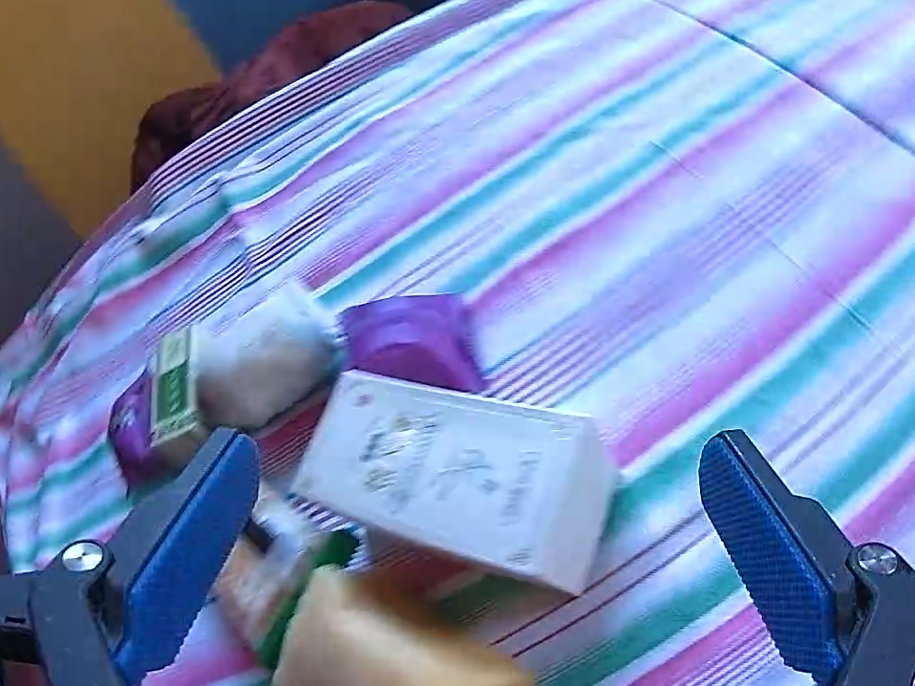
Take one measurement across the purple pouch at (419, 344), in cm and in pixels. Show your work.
Physical size ≈ 5.4 cm
Opposite edges: (348, 347), (473, 342)
Apparent size = √((473 − 348)² + (347 − 342)²) = 125 px
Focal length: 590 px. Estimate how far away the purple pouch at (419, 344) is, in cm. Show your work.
Distance from the camera = focal length × physical size / apparent size = 590 × 5.4 / 125 = 25.5 cm
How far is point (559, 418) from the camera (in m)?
0.173
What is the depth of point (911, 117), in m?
0.243
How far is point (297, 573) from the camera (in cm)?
17.6
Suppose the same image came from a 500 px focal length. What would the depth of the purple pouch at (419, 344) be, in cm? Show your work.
Distance from the camera = focal length × physical size / apparent size = 500 × 5.4 / 125 = 21.6 cm
